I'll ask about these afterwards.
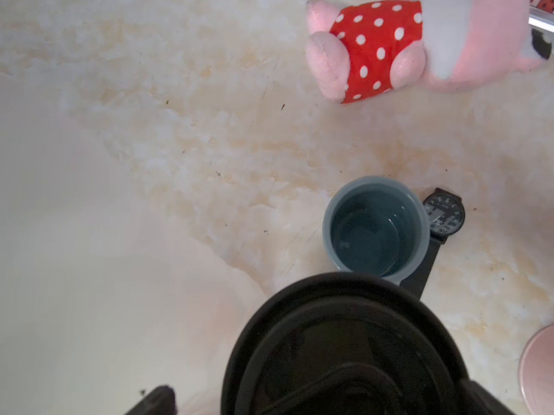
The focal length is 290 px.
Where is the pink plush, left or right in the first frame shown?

Right.

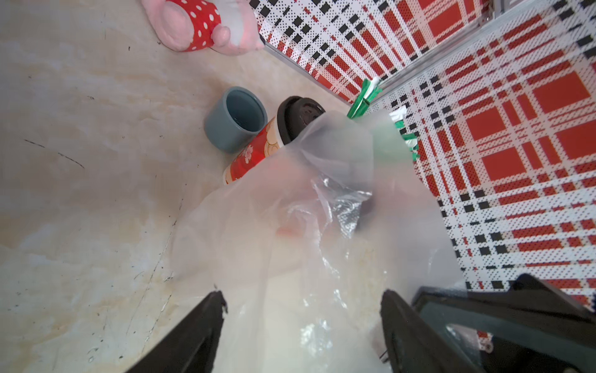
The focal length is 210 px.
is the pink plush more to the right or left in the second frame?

Left.

